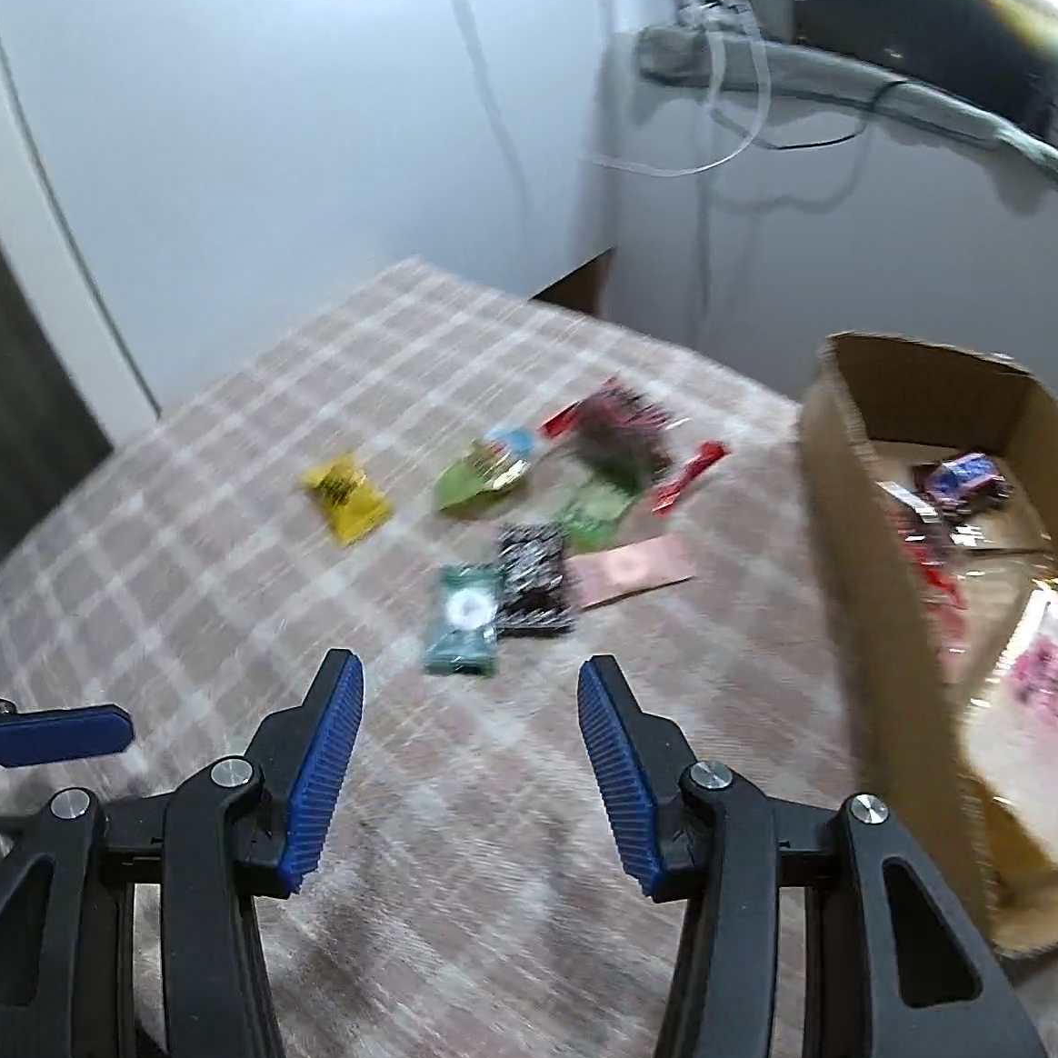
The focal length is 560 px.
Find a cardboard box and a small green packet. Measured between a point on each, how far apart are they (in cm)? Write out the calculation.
Cardboard box: at (878, 394), depth ≈ 22.3 cm
Small green packet: at (464, 633), depth ≈ 20.8 cm
Offset across the image ≈ 23.6 cm
Depth offset = 22.3 − 20.8 = 1.5 cm
Straight-line distance = √(offset across the image² + depth offset²) = √(23.6² + 1.5²) = 23.6 cm
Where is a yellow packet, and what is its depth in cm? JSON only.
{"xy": [348, 497], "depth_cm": 25.7}
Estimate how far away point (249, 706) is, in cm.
20.1
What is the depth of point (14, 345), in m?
0.323
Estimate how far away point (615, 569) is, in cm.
21.7
